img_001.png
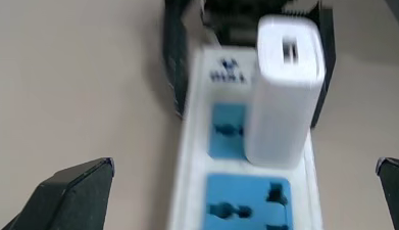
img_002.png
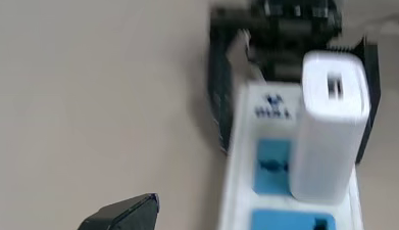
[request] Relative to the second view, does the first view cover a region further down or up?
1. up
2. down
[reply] 2. down
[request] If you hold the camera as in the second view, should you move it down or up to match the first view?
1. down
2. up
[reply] 1. down
